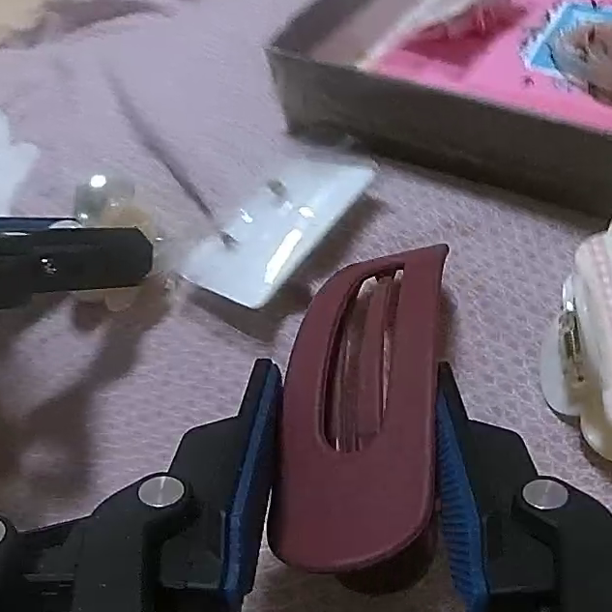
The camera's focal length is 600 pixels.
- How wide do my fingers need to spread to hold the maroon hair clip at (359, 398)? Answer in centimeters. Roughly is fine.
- 3 cm.
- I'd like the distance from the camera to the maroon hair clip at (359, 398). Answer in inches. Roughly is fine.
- 4 in.
